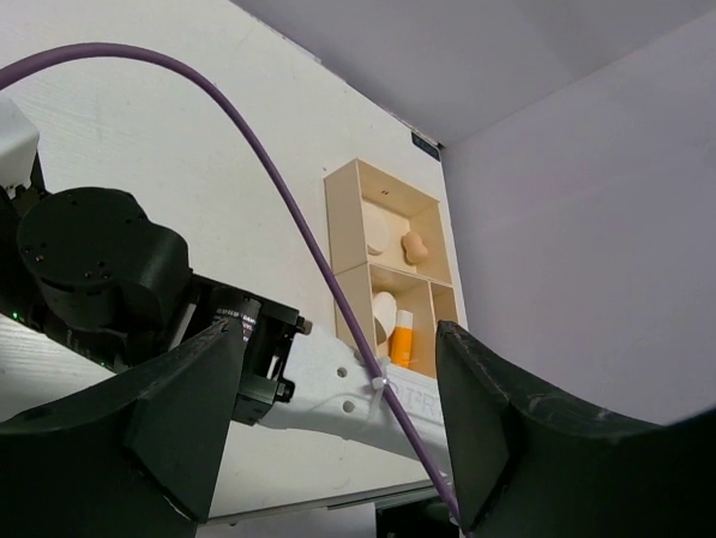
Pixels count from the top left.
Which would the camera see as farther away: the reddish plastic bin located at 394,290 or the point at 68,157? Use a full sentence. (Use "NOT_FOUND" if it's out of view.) NOT_FOUND
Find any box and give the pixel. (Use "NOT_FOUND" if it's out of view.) 375,223
